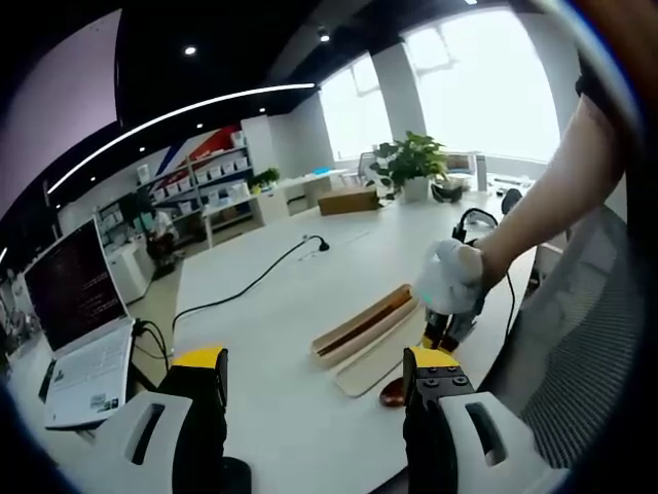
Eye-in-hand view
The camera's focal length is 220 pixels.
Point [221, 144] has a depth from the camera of 4.79 m.
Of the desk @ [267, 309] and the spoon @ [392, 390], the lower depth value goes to the spoon.
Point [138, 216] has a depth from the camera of 2.98 m.
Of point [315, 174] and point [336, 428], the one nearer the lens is point [336, 428].
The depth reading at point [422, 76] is 1.88 m.
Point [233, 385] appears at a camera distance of 0.30 m.
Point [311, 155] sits 4.98 m from the camera.
